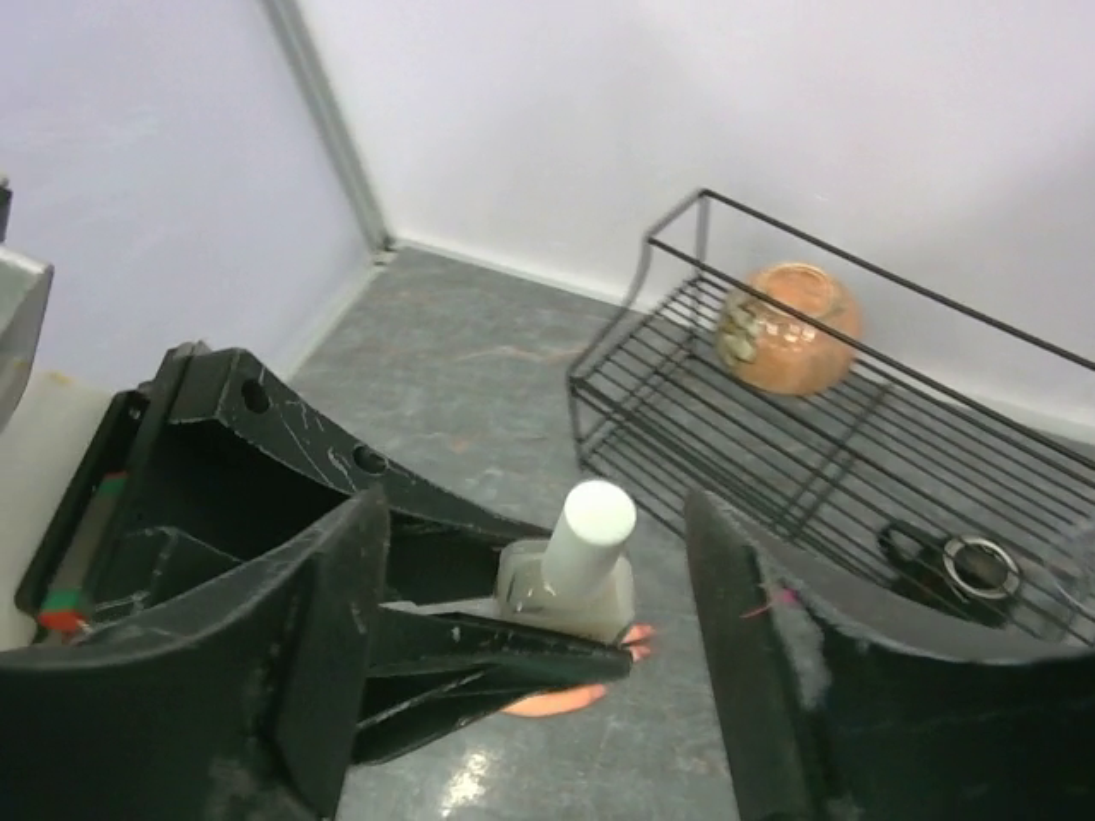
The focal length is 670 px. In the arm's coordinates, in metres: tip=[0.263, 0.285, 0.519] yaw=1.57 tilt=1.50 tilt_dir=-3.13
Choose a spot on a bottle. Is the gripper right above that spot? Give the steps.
Bottle: at (568, 582)
Spot straight below the gripper: (548, 546)
Offset right in the image: about 0.005 m
Offset up in the image: about -0.009 m
Image right, in the arm's axes = (cos(yaw), sin(yaw)) = (cos(1.57), sin(1.57)) = (0.001, 1.000)
Image up, in the arm's axes = (-sin(yaw), cos(yaw)) = (-1.000, 0.001)
Move = offset right * image right + offset up * image up = 0.005 * (0.001, 1.000) + (-0.009) * (-1.000, 0.001) = (0.009, 0.005) m
Target = tip + move = (0.263, 0.285) + (0.009, 0.005) = (0.272, 0.290) m
Distance to move = sqrt(0.009^2 + 0.005^2) = 0.010 m
Lined up (within 0.02 m)? 0.010 < 0.02, so yes
